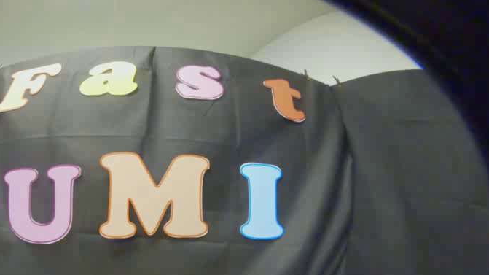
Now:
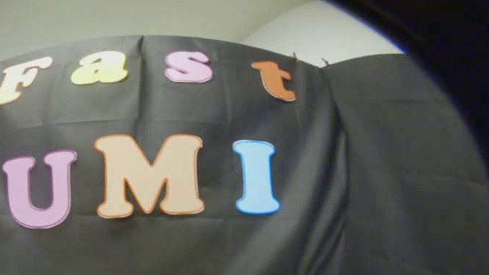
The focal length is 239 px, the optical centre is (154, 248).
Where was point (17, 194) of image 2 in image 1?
[17, 206]
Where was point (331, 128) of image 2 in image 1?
[338, 150]
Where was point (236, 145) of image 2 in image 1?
[243, 168]
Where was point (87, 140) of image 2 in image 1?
[92, 155]
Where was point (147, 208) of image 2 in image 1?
[150, 230]
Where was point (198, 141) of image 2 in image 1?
[205, 162]
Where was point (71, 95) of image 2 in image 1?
[79, 106]
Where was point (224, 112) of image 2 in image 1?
[233, 132]
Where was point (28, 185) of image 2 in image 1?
[30, 198]
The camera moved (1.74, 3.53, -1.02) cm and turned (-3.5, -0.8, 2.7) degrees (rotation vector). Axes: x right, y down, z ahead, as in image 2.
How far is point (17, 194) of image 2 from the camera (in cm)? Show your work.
Match in image 1: (17, 206)
Lens distortion: too large to triangulate
Depth by eye ≈ 78.9 cm
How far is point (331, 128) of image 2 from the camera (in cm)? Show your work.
Match in image 1: (338, 150)
Lens distortion: too large to triangulate
Depth by eye ≈ 68.7 cm
